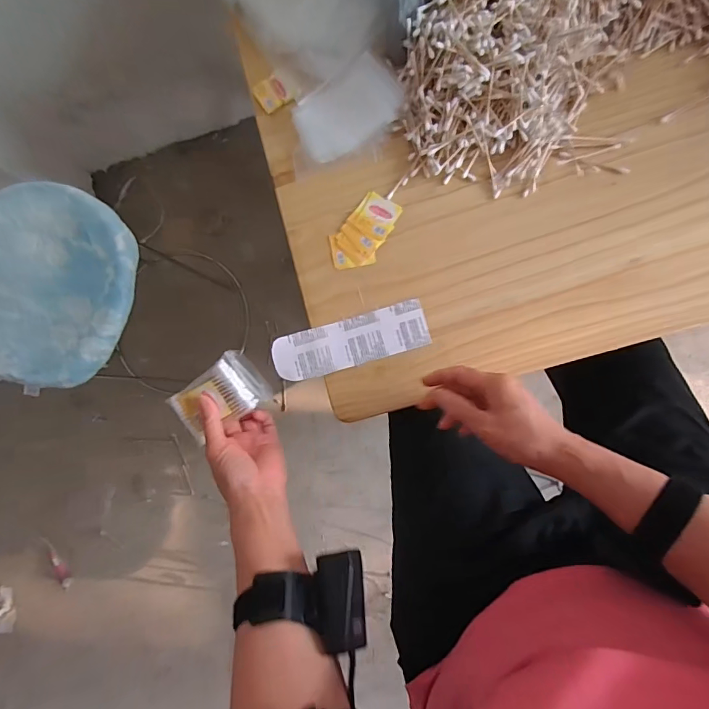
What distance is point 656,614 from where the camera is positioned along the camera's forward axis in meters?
0.329

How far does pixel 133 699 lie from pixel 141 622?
0.740 feet

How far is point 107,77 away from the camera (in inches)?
35.01

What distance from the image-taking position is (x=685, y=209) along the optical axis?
17.81 inches

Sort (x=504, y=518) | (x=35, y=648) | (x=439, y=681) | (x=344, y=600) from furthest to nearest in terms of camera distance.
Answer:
1. (x=35, y=648)
2. (x=504, y=518)
3. (x=439, y=681)
4. (x=344, y=600)

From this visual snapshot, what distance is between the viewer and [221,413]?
446 millimetres

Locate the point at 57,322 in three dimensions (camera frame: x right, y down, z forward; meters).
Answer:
(-0.426, -0.046, 0.634)

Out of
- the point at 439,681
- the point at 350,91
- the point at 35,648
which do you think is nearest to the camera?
the point at 439,681

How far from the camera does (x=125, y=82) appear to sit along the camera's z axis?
2.984ft

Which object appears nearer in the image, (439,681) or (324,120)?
(439,681)

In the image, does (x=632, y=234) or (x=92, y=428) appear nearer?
(x=632, y=234)

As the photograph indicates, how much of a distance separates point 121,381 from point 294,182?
0.741 m

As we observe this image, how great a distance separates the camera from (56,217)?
638 millimetres

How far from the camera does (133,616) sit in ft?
3.441

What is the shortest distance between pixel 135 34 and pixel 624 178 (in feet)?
3.019

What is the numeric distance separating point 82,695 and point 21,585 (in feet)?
1.055

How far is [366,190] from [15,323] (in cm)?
54.5

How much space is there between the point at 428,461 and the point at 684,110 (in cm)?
44.9

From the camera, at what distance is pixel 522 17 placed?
1.450 ft

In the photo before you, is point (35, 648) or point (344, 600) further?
point (35, 648)

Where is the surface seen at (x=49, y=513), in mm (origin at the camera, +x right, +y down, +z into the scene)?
(-725, 378, 1050)

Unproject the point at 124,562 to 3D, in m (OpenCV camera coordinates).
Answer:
(-0.537, 0.486, 1.032)

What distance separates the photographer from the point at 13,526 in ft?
3.461
